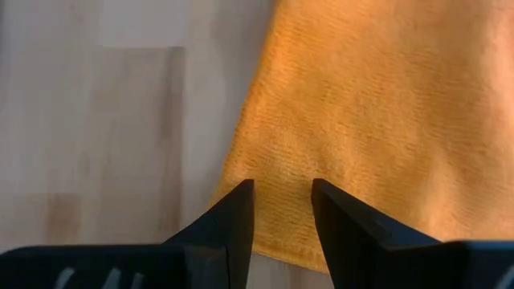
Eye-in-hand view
the orange towel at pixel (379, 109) horizontal offset from tool tip:
Right 4.3 centimeters.
the orange towel forward offset from the fingertips along the tool axis:
2.1 centimeters.
